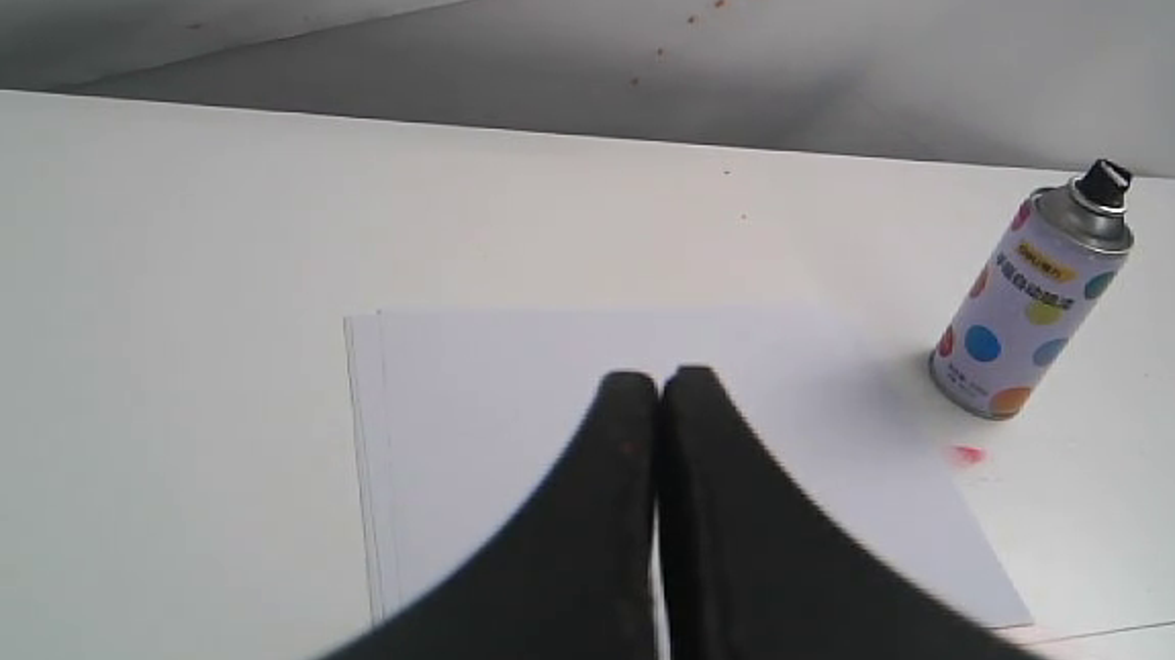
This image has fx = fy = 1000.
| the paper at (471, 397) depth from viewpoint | 517 mm |
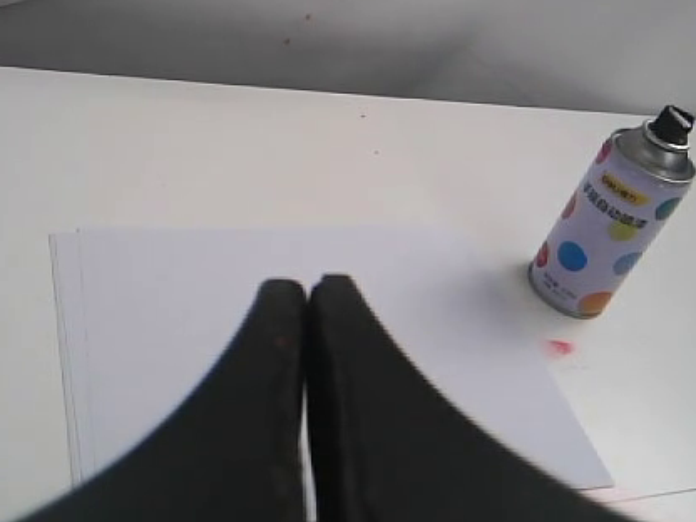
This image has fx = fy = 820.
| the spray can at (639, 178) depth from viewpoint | 538 mm |
